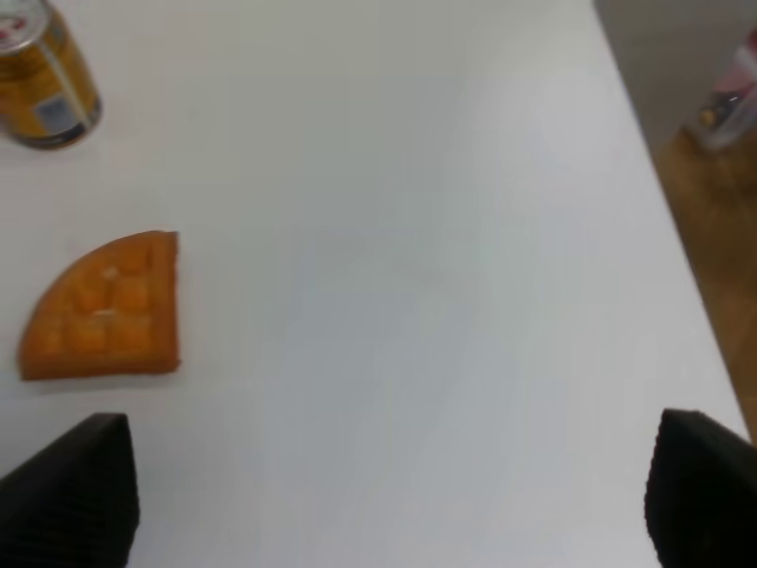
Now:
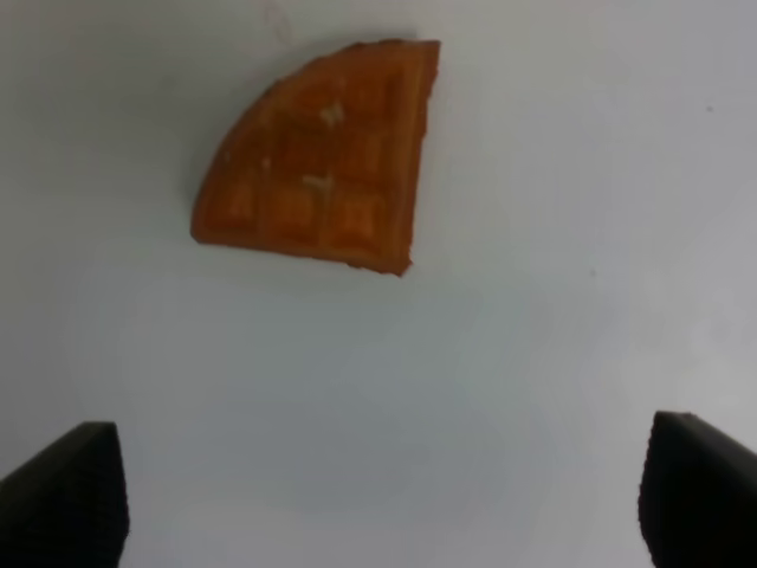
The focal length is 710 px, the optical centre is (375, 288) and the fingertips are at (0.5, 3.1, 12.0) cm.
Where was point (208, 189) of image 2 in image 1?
[31, 333]
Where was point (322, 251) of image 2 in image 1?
[113, 355]
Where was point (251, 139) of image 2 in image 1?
[57, 294]
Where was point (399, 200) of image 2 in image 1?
[163, 317]
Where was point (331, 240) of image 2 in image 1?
[119, 347]
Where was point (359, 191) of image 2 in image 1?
[135, 314]
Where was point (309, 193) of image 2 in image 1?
[100, 321]
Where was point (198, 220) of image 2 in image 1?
[22, 356]
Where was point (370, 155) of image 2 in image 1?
[140, 293]
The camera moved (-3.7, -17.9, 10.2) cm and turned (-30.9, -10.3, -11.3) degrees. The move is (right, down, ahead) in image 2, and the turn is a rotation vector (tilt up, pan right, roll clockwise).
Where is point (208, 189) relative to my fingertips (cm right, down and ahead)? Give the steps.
In image 1: (31, 333)
Lens distortion: small
Without the rotation = (31, 333) rotated by (30.9, 10.3, 11.3) degrees = (180, -130)
Parallax in y = -130 - 189 = -319 px
Pixels from centre = -130 - 288 = -418 px
Depth = (focal length * move down - pixels from centre * move ahead) / parallax = (710 * (-17.9) - (-418) * 10.2) / (-319) = (-12709 - (-4263.6)) / (-319) = -8445.4 / (-319) = 26.5 cm
Right of the camera = (x - centre x) * depth / focal length = (208 - 375) * 26.5 / 710 = -6.2 cm
Down from the camera = (y - centre y) * depth / focal length = (189 - 288) * 26.5 / 710 = -3.7 cm
From the fingertips = (right, down, depth) - fingertips = (-6.2, -3.7, 26.5) - (0.5, 3.1, 12.0) = (-6.7, -6.8, 14.5) cm
Would closing now pinch that exact spot? no
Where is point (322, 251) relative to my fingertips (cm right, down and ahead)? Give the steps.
In image 1: (113, 355)
Lens distortion: small
Without the rotation = (113, 355) rotated by (30.9, 10.3, 11.3) degrees = (262, -89)
Parallax in y = -89 - 251 = -340 px
Pixels from centre = -89 - 288 = -377 px
Depth = (focal length * move down - pixels from centre * move ahead) / parallax = (710 * (-17.9) - (-377) * 10.2) / (-340) = (-12709 - (-3845.4)) / (-340) = -8863.6 / (-340) = 26.1 cm
Right of the camera = (x - centre x) * depth / focal length = (322 - 375) * 26.1 / 710 = -1.9 cm
Down from the camera = (y - centre y) * depth / focal length = (251 - 288) * 26.1 / 710 = -1.4 cm
From the fingertips = (right, down, depth) - fingertips = (-1.9, -1.4, 26.1) - (0.5, 3.1, 12.0) = (-2.4, -4.5, 14.1) cm
Would closing now pinch that exact spot? no
